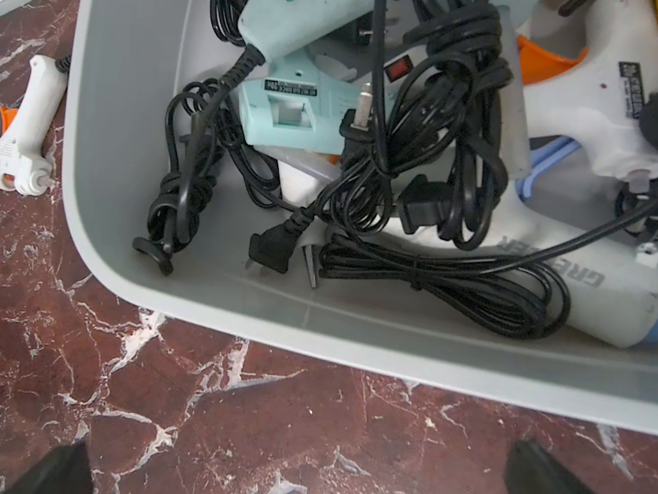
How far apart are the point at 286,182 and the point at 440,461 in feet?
0.568

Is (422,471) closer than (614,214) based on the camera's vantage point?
No

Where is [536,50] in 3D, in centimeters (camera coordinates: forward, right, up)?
(22.5, 10.3, 9.3)

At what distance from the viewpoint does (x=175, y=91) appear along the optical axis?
12.04 inches

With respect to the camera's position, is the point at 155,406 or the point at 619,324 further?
the point at 155,406

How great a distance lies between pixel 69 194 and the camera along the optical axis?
0.232m

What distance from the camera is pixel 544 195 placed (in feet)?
0.805

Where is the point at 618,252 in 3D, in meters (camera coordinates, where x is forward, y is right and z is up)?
(0.206, 0.126, -0.001)

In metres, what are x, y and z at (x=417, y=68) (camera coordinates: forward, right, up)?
(0.186, 0.037, 0.071)

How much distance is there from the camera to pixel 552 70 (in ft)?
0.729

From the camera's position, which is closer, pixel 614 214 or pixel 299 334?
pixel 299 334

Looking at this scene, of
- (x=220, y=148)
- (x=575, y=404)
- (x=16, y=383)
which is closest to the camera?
(x=575, y=404)

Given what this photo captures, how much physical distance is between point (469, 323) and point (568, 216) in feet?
0.250

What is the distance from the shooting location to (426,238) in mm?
228

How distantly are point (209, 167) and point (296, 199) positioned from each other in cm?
6.1

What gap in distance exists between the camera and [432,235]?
0.226 metres

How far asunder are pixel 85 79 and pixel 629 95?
28.1 centimetres

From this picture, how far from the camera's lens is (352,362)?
0.183 metres

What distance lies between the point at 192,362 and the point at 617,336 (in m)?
0.246

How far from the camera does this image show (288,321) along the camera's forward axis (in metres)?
0.199

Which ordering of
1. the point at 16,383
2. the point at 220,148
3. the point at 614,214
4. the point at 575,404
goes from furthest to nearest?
1. the point at 16,383
2. the point at 220,148
3. the point at 614,214
4. the point at 575,404

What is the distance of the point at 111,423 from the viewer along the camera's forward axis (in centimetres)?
32.2

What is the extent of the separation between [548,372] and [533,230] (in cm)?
6.5
